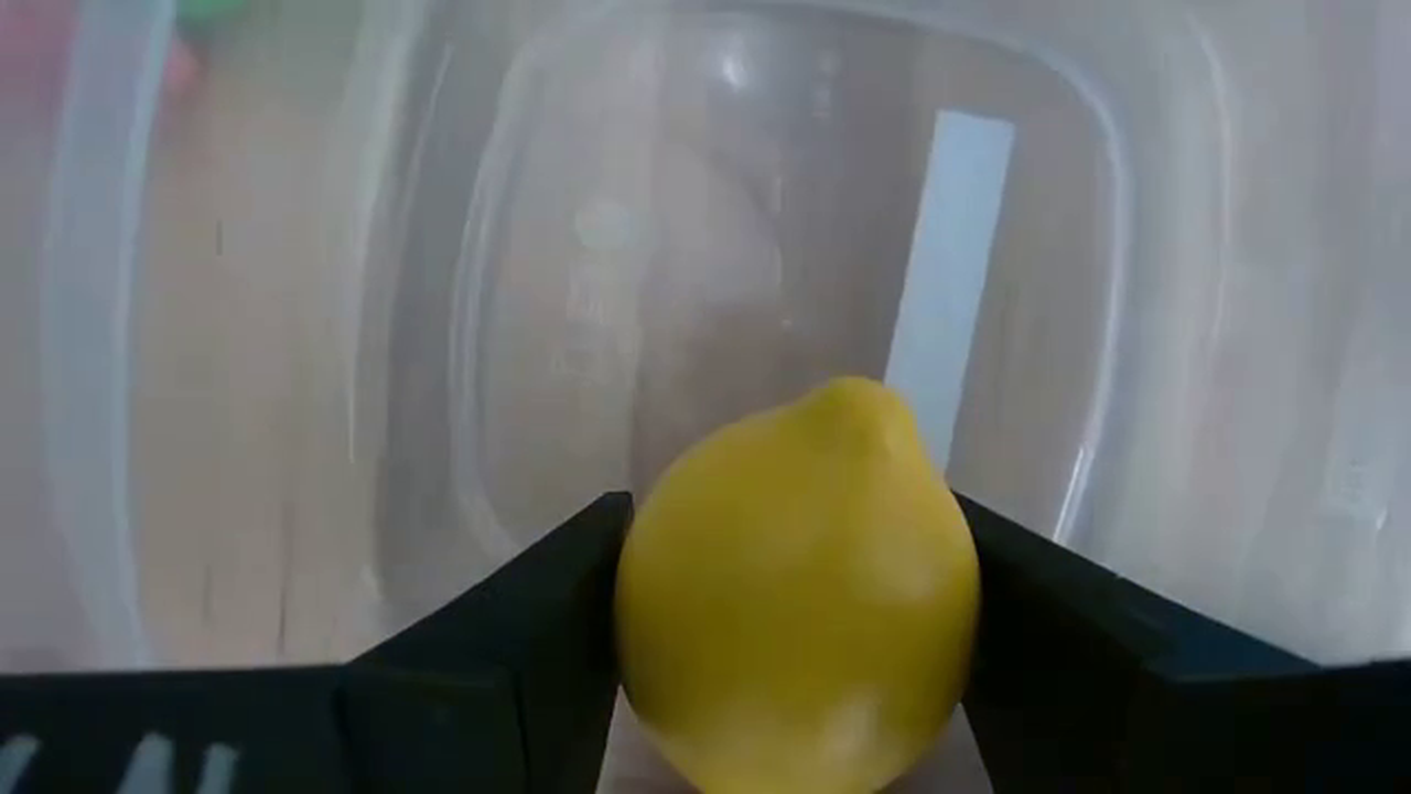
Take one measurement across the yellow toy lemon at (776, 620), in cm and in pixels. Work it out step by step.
True span ≈ 4.4 cm
Opposite edges: (627, 687), (971, 533)
Apparent span = √((971 - 627)² + (687 - 533)²) = 377 px
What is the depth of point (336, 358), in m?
0.124
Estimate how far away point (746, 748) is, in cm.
7.7
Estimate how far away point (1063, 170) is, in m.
0.116
